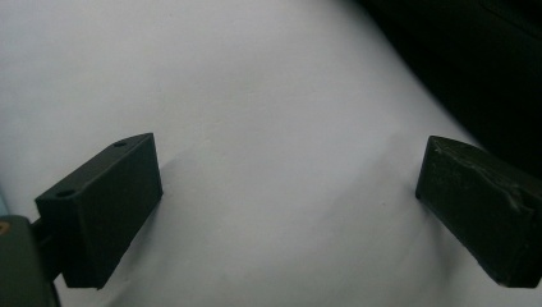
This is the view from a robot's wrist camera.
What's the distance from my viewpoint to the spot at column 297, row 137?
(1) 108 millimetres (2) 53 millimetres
1

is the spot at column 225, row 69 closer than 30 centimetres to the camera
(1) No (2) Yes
2

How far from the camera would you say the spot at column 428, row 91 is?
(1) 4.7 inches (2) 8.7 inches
1

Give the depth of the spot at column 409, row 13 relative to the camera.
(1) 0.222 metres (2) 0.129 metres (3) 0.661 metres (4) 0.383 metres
2

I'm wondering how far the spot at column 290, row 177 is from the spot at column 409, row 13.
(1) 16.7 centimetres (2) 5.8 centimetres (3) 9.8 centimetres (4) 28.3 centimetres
3

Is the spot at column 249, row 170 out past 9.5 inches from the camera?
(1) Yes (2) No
2

